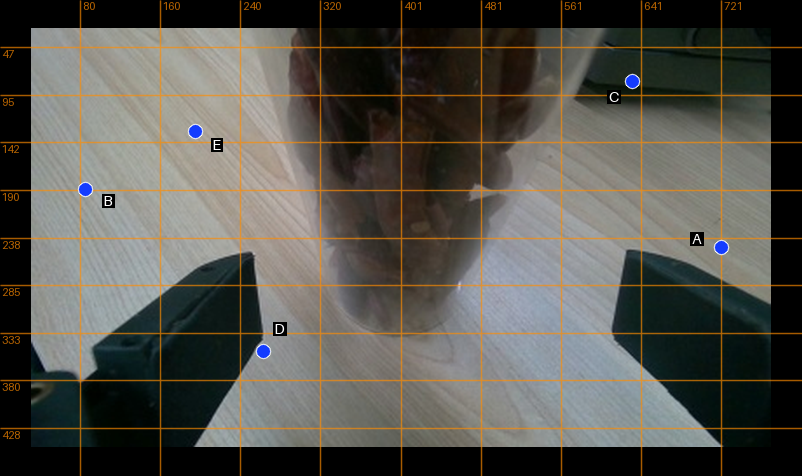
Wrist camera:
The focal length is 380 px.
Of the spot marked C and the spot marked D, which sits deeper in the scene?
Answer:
The spot marked C is farther.
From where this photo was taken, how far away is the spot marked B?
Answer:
I'd estimate 18.4 centimetres.
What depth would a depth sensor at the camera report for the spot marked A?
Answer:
Roughly 18.6 centimetres.
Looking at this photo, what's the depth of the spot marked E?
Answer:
20.5 centimetres or so.
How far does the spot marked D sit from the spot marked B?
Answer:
Just about 12.5 centimetres.
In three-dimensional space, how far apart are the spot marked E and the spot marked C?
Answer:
24.1 centimetres
